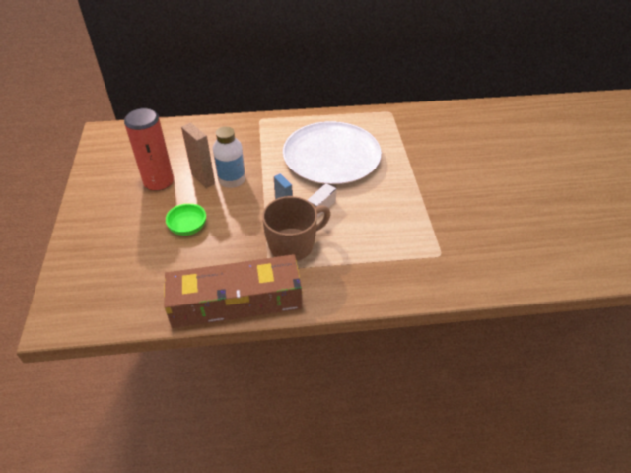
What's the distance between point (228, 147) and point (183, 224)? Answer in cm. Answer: 14.3 cm
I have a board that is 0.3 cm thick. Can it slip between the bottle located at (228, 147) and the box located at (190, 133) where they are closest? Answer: yes
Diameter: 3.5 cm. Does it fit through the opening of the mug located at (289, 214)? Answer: yes
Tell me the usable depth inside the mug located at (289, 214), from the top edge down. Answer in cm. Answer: 6.3 cm
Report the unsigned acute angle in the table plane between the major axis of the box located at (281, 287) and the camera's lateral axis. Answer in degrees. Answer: 11°
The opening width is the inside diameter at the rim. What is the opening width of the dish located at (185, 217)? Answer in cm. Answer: 5.7 cm
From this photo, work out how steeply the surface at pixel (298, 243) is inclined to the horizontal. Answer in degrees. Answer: 87°
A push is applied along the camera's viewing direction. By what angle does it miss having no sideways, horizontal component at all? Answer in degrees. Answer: 43°
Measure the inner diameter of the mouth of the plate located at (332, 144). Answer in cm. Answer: 17.2 cm
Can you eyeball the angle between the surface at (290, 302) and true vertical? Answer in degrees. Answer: 0°
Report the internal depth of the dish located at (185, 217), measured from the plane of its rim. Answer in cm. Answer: 1.2 cm
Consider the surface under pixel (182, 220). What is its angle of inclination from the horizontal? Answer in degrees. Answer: 0°
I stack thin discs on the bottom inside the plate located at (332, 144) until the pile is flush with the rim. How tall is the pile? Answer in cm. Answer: 1.3 cm
